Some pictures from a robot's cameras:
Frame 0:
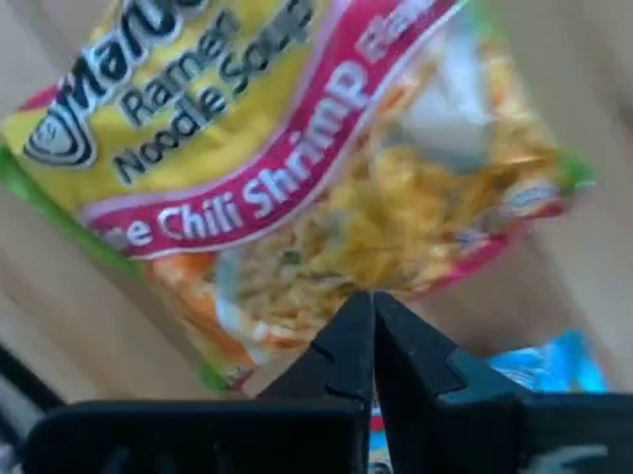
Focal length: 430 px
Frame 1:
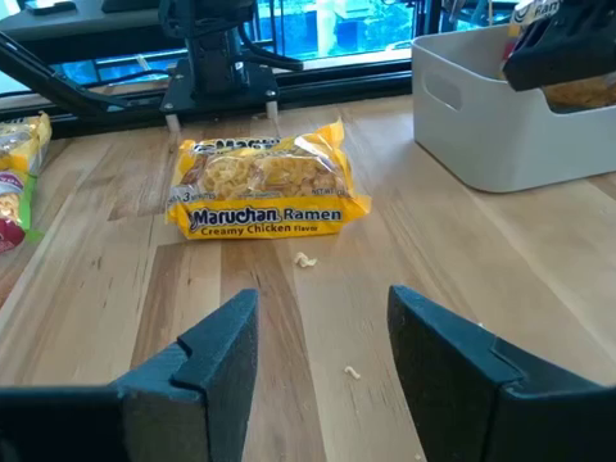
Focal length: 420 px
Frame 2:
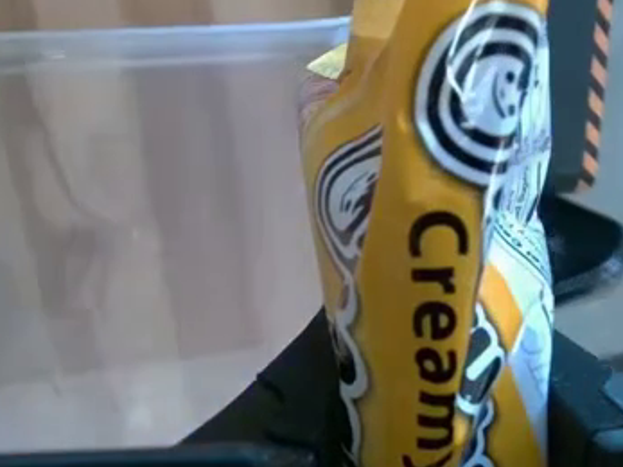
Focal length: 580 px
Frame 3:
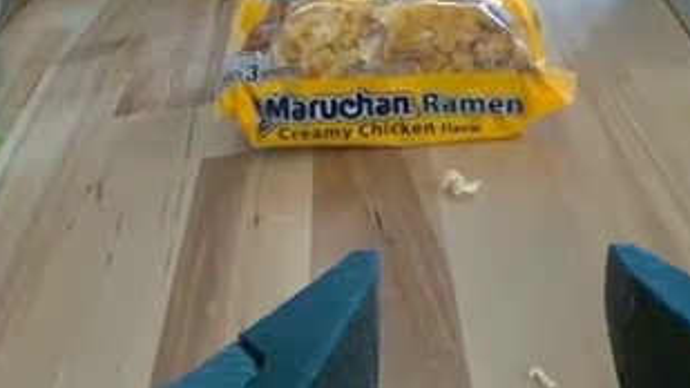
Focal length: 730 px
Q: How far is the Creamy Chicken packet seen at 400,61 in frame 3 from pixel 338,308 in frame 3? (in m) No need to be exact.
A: Around 0.19m
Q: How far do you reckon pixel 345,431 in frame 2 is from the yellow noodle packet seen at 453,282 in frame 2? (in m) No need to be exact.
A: Around 0.03m
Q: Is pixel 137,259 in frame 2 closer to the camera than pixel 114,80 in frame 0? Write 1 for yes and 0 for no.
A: 0
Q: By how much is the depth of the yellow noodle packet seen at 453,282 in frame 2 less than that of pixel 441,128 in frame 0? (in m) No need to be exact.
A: 0.04m
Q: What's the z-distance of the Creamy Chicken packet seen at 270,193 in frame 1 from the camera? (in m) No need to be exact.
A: Around 0.26m
